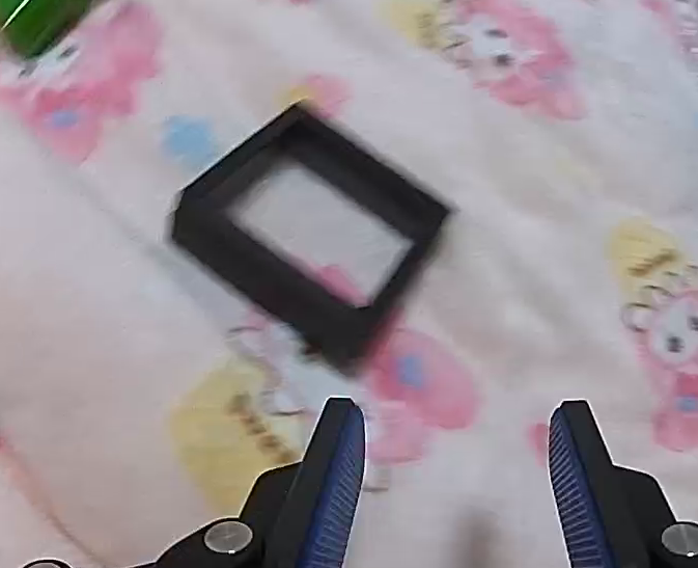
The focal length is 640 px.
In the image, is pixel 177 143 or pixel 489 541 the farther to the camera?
pixel 177 143

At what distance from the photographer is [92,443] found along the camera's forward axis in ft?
0.465

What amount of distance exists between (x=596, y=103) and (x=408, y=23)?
0.098 metres

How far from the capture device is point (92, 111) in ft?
0.654

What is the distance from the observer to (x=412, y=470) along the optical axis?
0.580 ft

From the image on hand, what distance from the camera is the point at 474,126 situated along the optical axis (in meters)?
0.249

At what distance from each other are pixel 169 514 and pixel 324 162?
5.04 inches

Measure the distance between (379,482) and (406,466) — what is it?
0.44 inches

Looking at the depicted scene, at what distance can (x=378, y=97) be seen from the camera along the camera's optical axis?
0.240 meters

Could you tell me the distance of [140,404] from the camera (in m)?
0.148

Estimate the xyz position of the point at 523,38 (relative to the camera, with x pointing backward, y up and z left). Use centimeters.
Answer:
(-28.1, 11.8, -8.1)

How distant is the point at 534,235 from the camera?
0.235 meters

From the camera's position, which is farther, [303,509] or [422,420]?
[422,420]

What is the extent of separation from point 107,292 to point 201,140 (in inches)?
2.83

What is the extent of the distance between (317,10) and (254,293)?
136mm

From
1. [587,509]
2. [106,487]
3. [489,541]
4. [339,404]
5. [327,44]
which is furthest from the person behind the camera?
[327,44]

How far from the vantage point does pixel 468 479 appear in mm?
185

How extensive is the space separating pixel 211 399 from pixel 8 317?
2.24 inches

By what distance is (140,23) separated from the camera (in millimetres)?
224

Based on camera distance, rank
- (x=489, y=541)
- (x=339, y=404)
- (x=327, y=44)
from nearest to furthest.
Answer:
(x=339, y=404) < (x=489, y=541) < (x=327, y=44)

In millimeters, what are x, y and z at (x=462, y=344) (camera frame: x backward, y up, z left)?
(-209, -20, -37)

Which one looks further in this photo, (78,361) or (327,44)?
(327,44)

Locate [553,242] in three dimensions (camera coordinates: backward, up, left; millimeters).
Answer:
(-236, 16, -78)
